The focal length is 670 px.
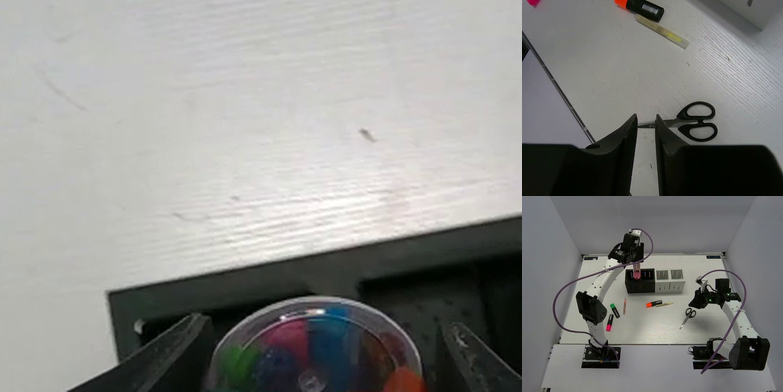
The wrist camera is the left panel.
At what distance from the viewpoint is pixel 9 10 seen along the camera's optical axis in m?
0.447

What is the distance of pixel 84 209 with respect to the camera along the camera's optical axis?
16.63 inches

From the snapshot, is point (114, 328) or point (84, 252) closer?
point (114, 328)

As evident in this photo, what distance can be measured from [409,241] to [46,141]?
255 mm

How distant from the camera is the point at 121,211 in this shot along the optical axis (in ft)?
1.377

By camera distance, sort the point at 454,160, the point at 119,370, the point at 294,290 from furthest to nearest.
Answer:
the point at 454,160, the point at 294,290, the point at 119,370

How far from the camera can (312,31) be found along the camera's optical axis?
424 mm

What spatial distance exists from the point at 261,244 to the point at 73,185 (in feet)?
0.396

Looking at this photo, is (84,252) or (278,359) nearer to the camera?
(278,359)

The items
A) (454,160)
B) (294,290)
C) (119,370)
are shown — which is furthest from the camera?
(454,160)

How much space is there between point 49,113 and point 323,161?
17.1cm

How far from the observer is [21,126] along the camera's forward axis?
435 millimetres

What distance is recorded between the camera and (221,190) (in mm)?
415

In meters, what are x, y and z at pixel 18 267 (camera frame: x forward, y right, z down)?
(0.421, -0.146, 0.044)

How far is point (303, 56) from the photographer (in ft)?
1.386

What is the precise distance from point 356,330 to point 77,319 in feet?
1.040

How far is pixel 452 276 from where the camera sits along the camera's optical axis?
35.5cm

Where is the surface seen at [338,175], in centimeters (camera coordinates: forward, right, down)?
(40.9, 4.8, -1.2)

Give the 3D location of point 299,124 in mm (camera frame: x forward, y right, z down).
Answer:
(416, 24, -43)

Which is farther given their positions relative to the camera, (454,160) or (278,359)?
(454,160)

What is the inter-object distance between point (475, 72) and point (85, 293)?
0.275 metres

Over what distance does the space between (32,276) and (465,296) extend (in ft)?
0.846

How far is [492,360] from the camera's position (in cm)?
10.9
